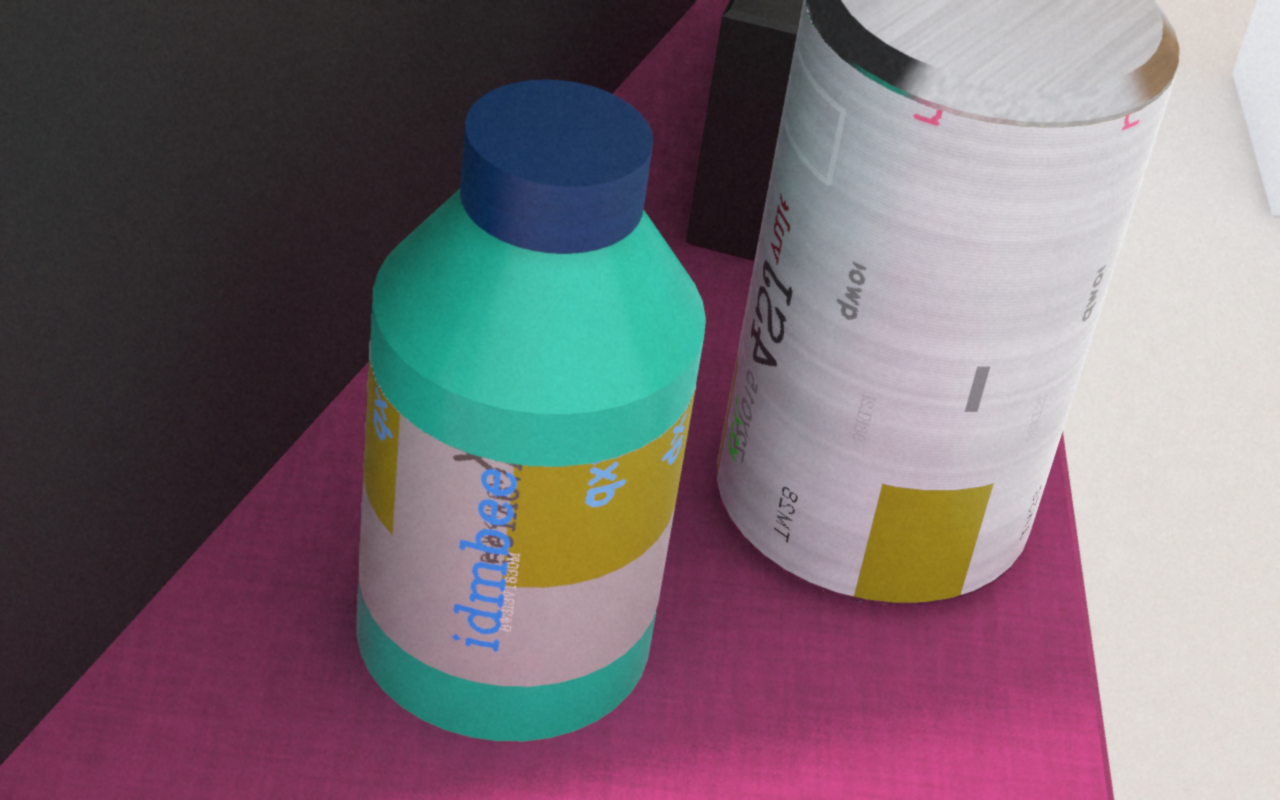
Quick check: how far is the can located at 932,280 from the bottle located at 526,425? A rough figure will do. 8 cm.
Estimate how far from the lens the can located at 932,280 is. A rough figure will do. 39 cm.
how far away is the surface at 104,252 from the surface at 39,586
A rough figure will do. 6 cm.
